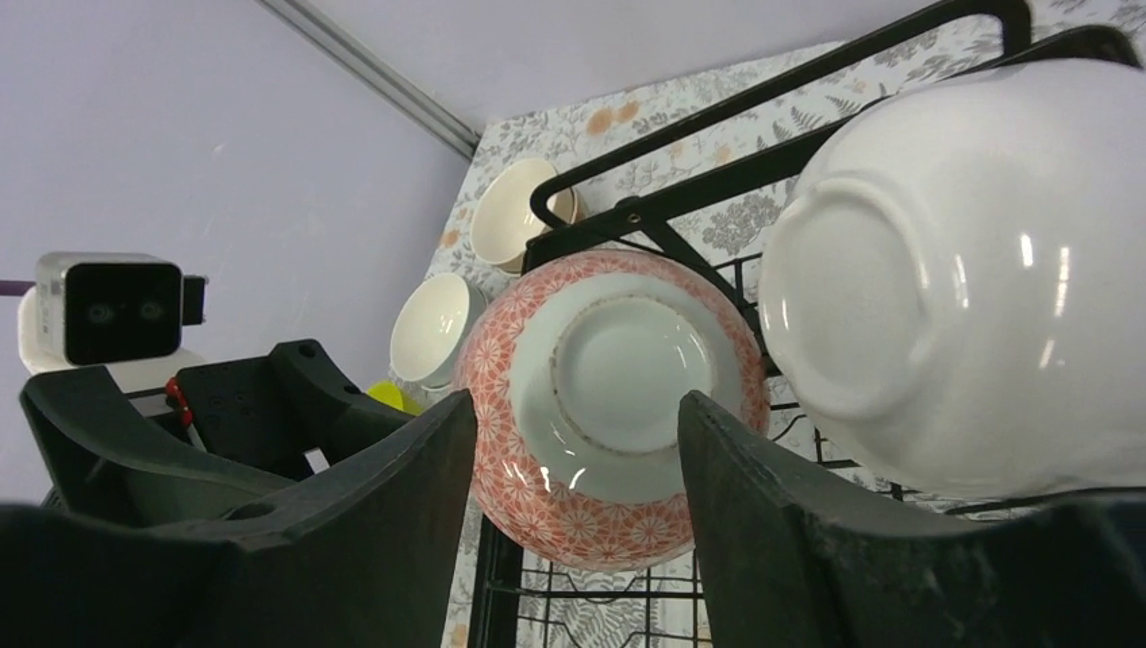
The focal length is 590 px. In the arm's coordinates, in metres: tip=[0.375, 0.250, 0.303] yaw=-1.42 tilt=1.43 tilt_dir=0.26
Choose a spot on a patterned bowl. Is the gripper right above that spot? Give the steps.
Patterned bowl: at (610, 334)
Spot straight below the gripper: (609, 418)
Error right in the picture: about 0.003 m
Error up in the picture: about 0.024 m
Picture right, in the arm's axes = (cos(yaw), sin(yaw)) = (cos(-1.42), sin(-1.42)) = (0.150, -0.989)
Picture up, in the arm's axes = (-sin(yaw), cos(yaw)) = (0.989, 0.150)
Move = error right * picture right + error up * picture up = 0.003 * (0.150, -0.989) + 0.024 * (0.989, 0.150) = (0.024, 0.001) m
New position = tip + move = (0.375, 0.250) + (0.024, 0.001) = (0.399, 0.251) m
Distance to move = sqrt(0.024^2 + 0.001^2) = 0.024 m
Lined up (within 0.02 m)? 0.024 >= 0.02, so no
